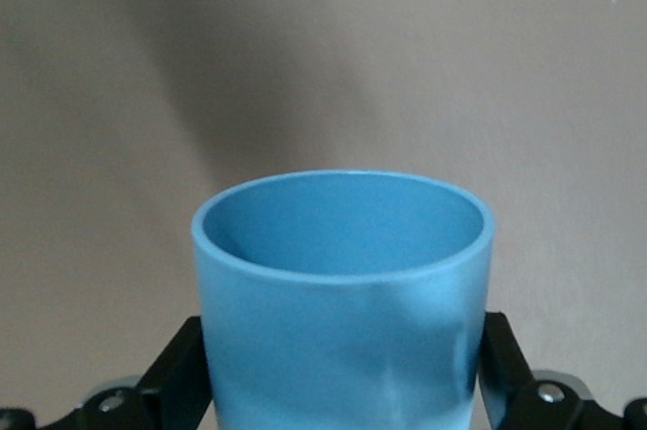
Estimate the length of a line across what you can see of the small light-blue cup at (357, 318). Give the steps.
Actual size: about 7.0 cm
Edge pixels: (202, 318), (482, 318)
Apparent size = 482 - 202 = 280 px
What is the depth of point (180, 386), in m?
0.126
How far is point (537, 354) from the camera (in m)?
0.335
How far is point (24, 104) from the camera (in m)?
0.316
